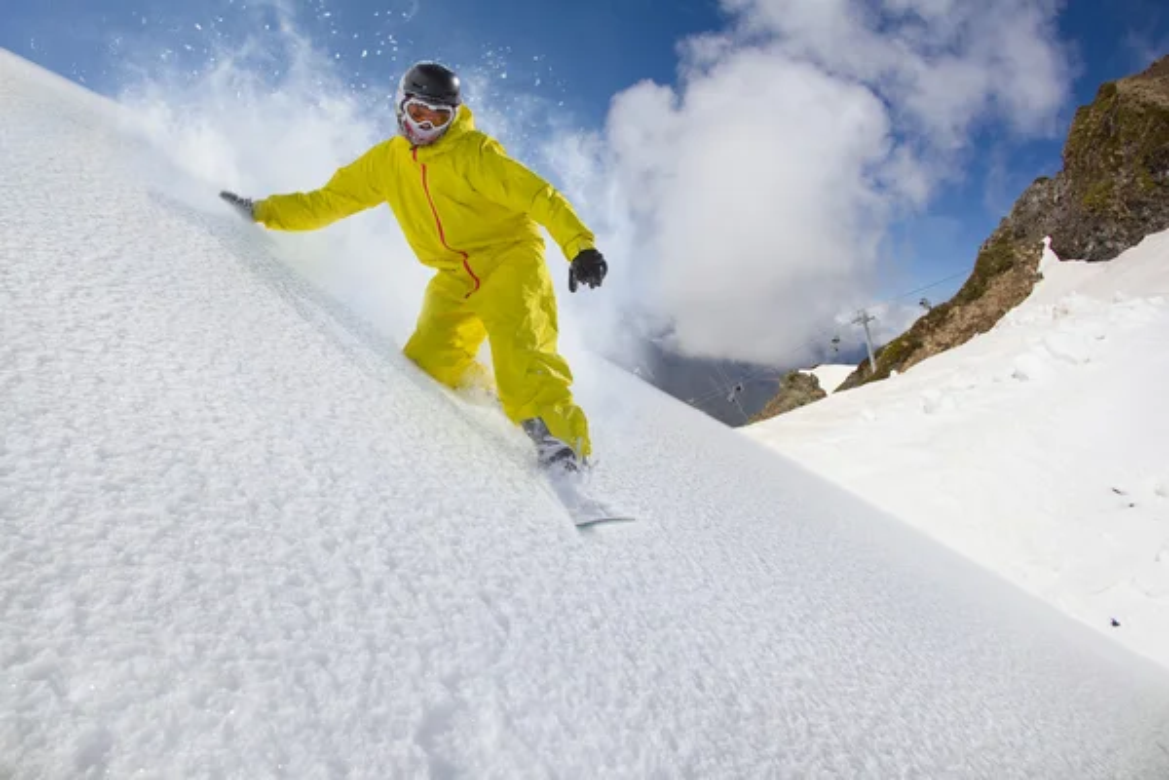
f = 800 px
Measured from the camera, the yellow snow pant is 2.82 meters away.
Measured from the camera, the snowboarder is 3.06 meters away.
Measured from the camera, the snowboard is 2.35 meters away.
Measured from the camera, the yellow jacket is 3.01 meters away.
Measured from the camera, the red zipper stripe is 3.06 meters away.
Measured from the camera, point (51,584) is 1.24 meters away.
